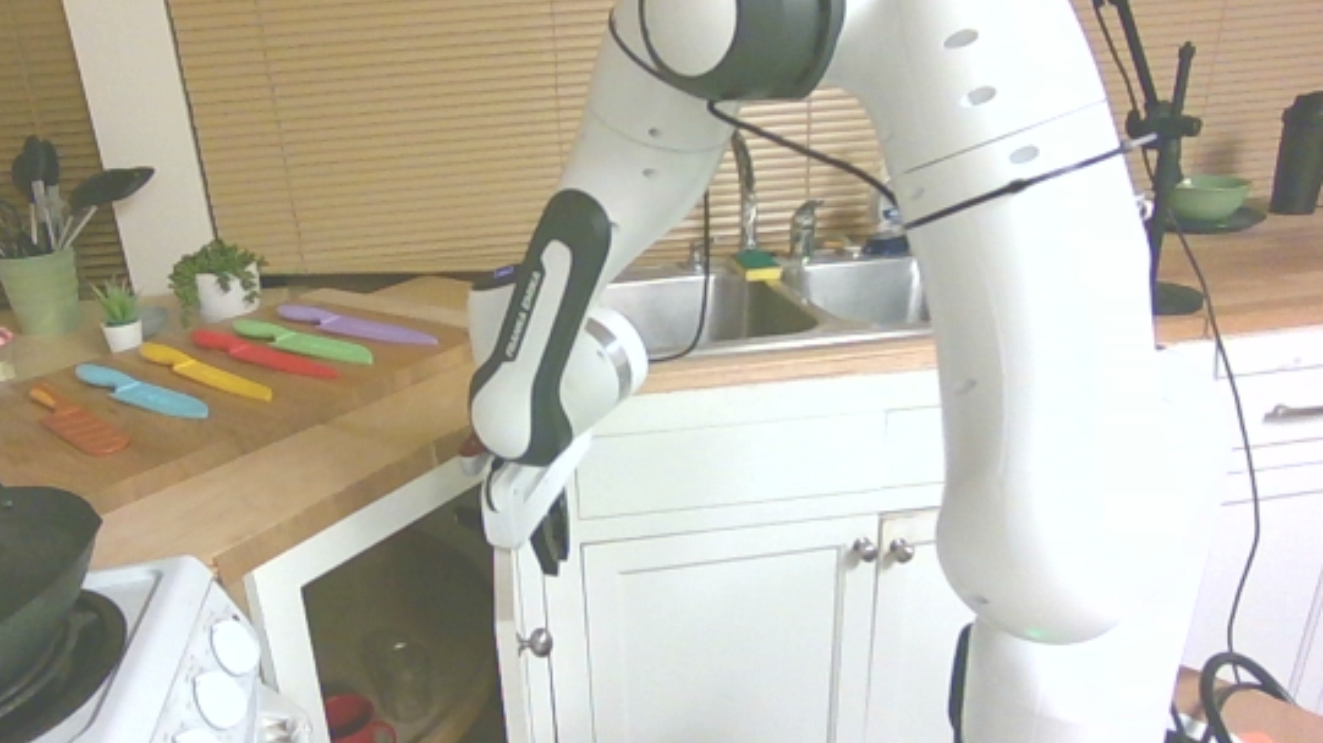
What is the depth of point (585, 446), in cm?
107.6
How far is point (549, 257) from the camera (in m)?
0.727
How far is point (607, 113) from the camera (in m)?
0.684
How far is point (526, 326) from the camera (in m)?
0.760
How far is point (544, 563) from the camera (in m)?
1.057
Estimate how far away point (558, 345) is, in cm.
75.1
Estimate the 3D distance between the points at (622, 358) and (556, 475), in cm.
20.4
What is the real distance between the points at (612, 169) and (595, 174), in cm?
1.4
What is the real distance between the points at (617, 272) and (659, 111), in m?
0.125
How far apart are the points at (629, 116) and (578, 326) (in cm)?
16.1
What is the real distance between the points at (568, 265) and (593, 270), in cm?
2.0
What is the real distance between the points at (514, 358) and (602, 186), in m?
0.158
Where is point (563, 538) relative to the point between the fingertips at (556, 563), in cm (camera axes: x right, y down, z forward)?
0.8, -2.8, -0.8
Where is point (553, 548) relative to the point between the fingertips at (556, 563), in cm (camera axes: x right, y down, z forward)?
-0.3, -2.2, -3.6
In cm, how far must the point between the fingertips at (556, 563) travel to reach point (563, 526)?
4.7
